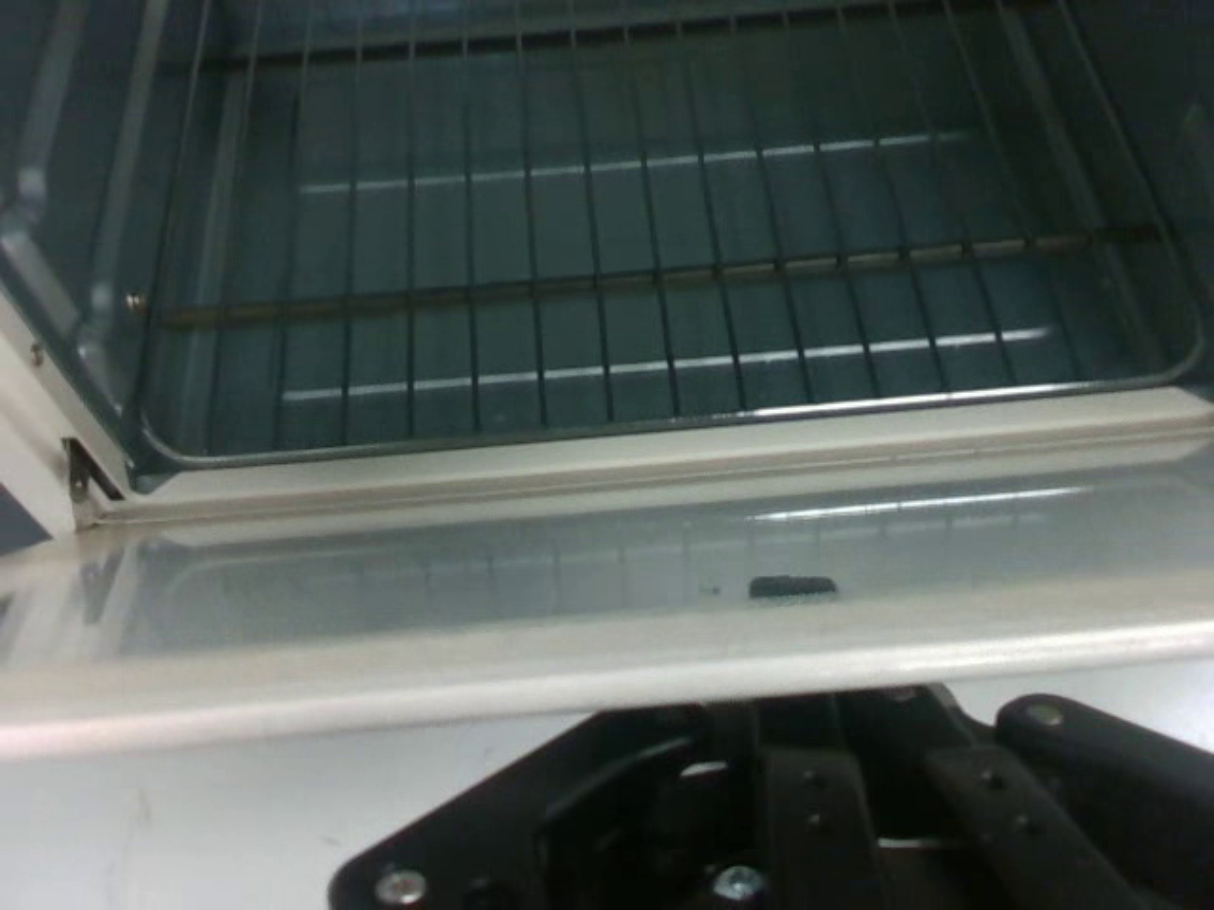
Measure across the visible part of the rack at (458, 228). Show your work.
Physical span ≈ 33.9 cm
Edge pixels: (167, 230), (1165, 230)
Apparent span = 1165 − 167 = 998 px
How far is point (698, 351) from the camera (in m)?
0.402
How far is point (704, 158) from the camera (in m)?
0.450
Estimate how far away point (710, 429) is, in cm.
36.1
